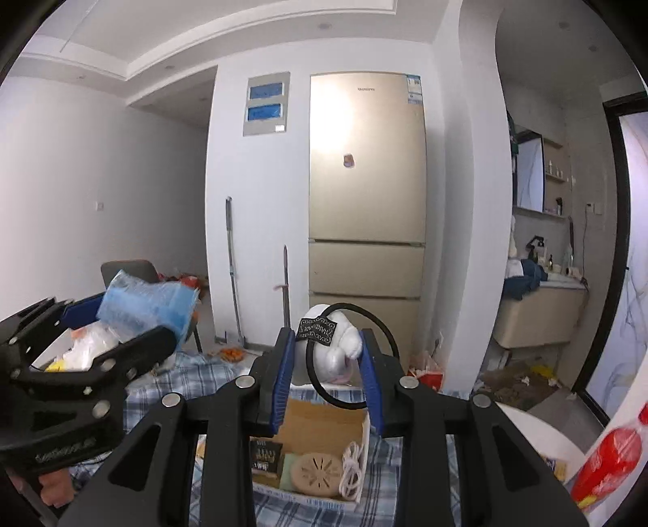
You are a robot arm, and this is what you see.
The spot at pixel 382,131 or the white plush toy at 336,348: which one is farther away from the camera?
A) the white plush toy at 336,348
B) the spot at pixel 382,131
B) the spot at pixel 382,131
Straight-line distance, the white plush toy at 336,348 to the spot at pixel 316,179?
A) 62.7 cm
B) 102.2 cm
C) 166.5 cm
B) 102.2 cm
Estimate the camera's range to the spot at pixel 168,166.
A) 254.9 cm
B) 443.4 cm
A) 254.9 cm
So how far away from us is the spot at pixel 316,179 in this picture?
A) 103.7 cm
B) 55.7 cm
A) 103.7 cm
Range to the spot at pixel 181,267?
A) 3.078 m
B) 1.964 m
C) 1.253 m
A) 3.078 m
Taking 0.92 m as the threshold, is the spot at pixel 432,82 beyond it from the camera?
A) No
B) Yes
B) Yes
